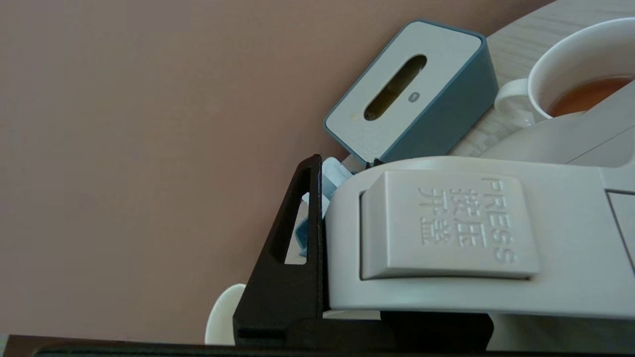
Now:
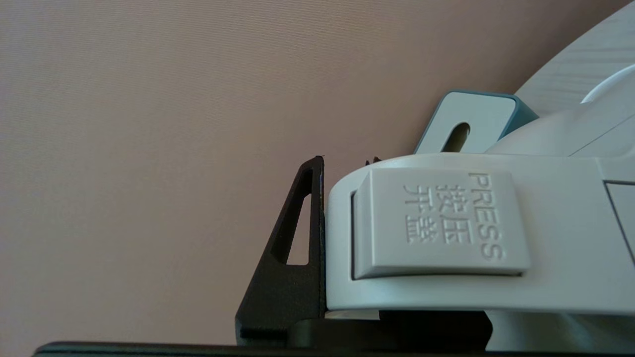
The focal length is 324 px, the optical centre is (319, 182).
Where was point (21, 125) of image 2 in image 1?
out of view
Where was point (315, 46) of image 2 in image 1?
out of view
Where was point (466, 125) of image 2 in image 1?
[422, 58]
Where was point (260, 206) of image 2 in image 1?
[164, 87]
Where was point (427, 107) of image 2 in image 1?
[386, 30]
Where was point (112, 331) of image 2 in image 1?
out of view
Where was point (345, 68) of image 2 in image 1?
out of view
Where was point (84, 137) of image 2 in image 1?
out of view
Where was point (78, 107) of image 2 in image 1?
out of view
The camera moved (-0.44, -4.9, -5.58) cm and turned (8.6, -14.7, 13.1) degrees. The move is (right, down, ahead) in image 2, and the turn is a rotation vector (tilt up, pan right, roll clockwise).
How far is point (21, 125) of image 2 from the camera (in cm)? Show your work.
Match in image 1: out of view, so can't triangulate
Depth by eye ≈ 30.5 cm
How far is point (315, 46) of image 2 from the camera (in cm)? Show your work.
Match in image 1: out of view, so can't triangulate
Depth by eye ≈ 36.4 cm
